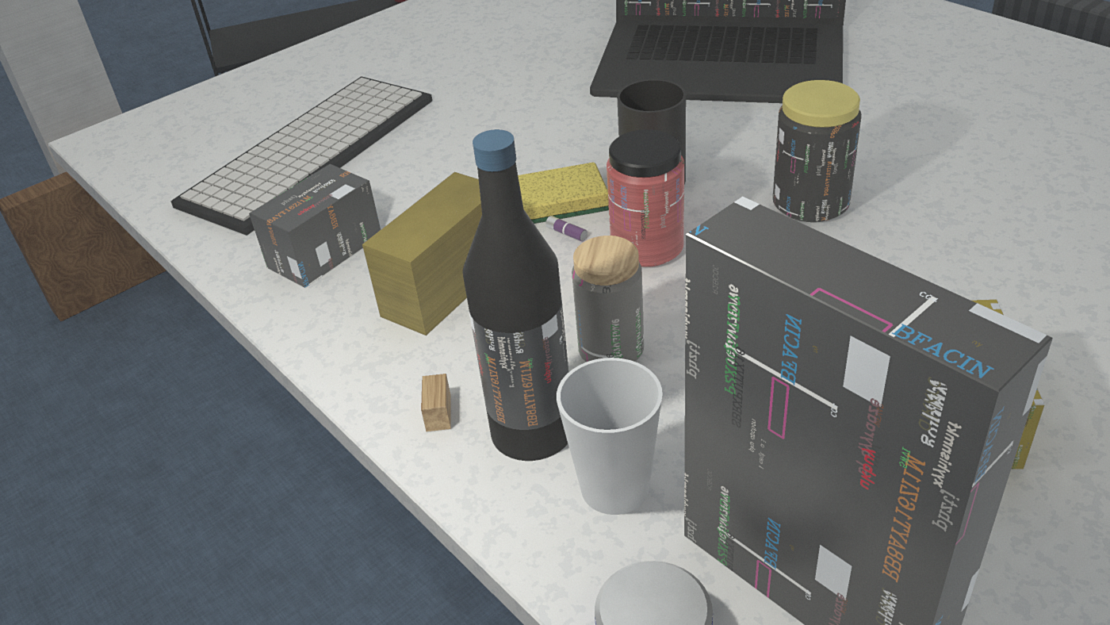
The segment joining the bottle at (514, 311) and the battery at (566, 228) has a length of thirty-seven centimetres.
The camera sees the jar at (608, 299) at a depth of ninety-one centimetres.
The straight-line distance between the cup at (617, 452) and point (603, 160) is fifty-seven centimetres.
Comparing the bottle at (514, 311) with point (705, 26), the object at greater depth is point (705, 26).
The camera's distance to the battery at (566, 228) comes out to one hundred thirteen centimetres.
